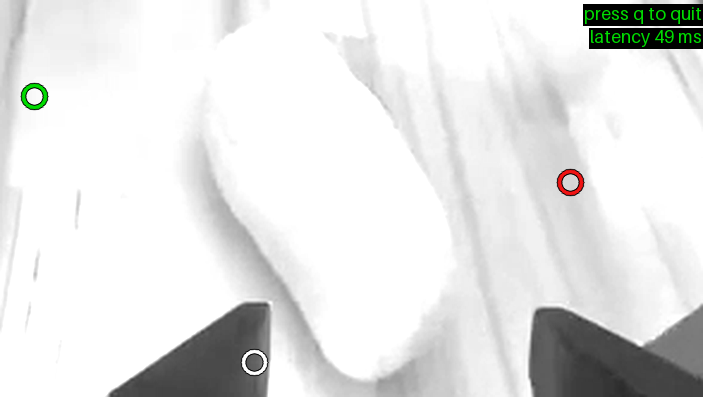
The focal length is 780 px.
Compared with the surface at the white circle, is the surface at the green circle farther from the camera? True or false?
True.

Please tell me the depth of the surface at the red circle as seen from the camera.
33.2 centimeters.

